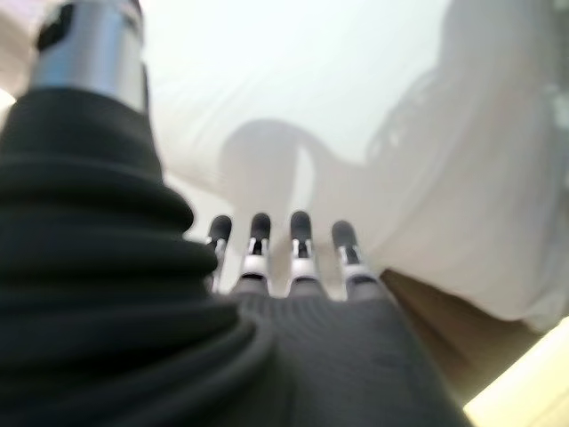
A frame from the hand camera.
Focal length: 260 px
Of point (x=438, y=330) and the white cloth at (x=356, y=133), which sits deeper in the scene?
point (x=438, y=330)
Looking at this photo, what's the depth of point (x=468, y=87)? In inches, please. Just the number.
8
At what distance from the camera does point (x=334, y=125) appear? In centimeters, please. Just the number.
25
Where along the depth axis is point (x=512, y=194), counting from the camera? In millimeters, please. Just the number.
210
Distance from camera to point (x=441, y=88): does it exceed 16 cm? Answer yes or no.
yes
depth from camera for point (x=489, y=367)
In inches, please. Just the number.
11
